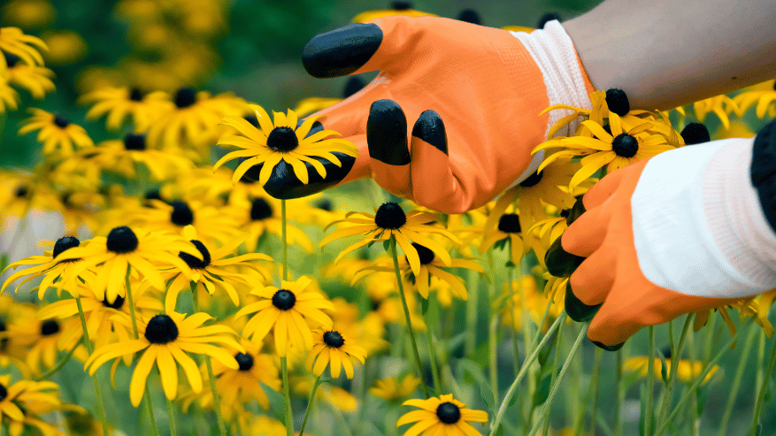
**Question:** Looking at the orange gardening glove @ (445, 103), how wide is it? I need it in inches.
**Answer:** 5

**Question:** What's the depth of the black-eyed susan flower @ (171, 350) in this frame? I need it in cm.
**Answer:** 48

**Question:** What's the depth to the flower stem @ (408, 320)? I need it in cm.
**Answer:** 53

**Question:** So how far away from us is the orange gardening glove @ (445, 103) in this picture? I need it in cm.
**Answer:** 63

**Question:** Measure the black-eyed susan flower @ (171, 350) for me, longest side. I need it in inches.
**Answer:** 3

